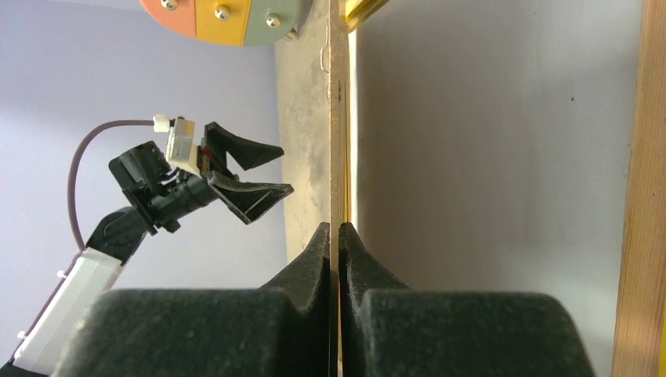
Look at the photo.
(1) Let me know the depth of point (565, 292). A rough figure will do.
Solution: I'd estimate 170 mm.
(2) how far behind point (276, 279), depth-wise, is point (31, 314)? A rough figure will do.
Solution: Around 635 mm deeper.
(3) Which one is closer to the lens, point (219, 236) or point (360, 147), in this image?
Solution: I'd say point (360, 147).
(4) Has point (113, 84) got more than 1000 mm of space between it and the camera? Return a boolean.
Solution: false
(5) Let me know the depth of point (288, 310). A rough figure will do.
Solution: 39 mm or so.
